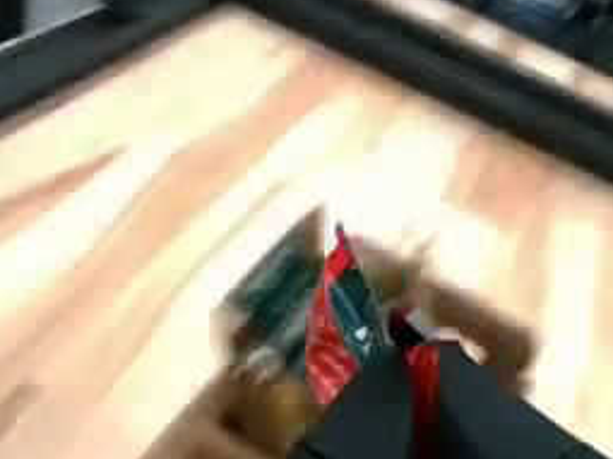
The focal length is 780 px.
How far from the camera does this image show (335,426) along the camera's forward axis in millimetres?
78

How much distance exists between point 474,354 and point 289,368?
7.2 centimetres

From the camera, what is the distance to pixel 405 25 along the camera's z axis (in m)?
0.520

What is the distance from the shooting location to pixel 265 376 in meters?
0.183

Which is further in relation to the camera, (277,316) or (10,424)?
(10,424)

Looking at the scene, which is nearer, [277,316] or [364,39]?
[277,316]

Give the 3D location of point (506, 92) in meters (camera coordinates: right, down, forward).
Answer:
(0.128, -0.087, 0.494)

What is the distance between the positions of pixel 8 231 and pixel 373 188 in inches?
6.81

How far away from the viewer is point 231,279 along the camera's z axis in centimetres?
30.7

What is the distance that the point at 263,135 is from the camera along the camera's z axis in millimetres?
395

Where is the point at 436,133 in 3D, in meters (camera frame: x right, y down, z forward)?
(0.076, -0.056, 0.453)

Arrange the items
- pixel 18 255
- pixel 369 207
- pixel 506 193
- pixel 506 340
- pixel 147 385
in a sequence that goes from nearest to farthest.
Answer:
pixel 506 340, pixel 147 385, pixel 18 255, pixel 369 207, pixel 506 193

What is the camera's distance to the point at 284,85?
443mm

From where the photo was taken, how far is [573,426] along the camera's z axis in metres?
0.295

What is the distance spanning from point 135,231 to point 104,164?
44 mm

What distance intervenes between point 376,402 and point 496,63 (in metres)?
0.462

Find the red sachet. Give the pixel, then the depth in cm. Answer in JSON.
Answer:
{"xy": [349, 342], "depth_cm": 11.8}

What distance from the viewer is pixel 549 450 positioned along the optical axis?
7.1cm
